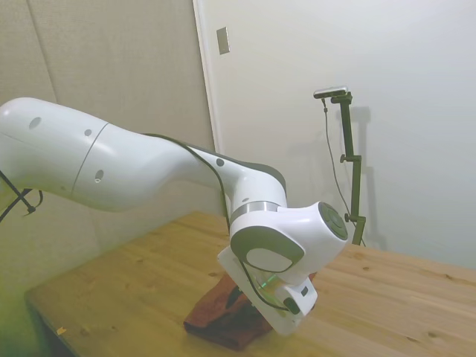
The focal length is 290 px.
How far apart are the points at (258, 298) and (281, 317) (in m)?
0.053
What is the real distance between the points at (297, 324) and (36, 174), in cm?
45.4
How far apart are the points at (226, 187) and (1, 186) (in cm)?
30.3
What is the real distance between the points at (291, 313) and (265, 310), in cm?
6.4
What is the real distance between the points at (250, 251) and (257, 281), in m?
0.142
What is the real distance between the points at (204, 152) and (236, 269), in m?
0.247
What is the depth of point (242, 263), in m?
0.562
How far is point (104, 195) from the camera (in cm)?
34.2
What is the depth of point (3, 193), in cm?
34.0
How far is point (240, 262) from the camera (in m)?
0.564
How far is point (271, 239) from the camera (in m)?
0.404
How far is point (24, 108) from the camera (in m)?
0.323
